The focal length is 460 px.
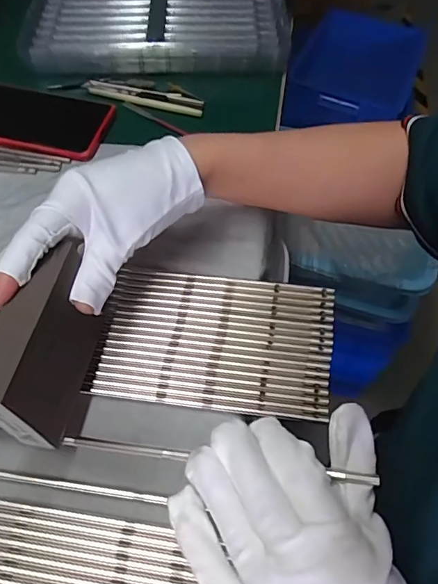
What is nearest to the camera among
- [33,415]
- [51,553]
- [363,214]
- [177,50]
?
[51,553]

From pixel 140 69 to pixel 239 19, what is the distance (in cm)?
12.6

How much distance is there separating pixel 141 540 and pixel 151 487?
0.028m

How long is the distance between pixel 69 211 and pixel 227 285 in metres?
0.134

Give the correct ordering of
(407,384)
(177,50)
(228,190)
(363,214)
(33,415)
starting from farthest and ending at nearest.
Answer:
(407,384), (177,50), (363,214), (228,190), (33,415)

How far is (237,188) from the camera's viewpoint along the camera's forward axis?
12.55 inches

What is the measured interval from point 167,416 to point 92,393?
5.2cm

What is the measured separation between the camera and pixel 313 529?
20.7 cm

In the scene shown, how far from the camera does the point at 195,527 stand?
0.762ft

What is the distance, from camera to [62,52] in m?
0.455

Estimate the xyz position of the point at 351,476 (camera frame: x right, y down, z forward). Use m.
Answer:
(0.064, 0.090, 0.234)

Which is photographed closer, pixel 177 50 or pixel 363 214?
pixel 363 214

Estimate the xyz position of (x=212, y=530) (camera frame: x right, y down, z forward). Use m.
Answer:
(-0.004, 0.115, 0.231)

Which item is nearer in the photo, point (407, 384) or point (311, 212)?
point (311, 212)

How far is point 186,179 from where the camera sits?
0.286 metres

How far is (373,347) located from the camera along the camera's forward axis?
891 mm

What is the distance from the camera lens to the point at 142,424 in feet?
0.983

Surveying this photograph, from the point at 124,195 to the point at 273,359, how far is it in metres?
0.147

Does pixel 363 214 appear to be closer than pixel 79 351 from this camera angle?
No

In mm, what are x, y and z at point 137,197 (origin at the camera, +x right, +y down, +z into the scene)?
(-49, -57, 274)

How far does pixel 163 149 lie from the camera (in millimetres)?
283

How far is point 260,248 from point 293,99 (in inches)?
35.23

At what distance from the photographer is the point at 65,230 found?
0.260 meters
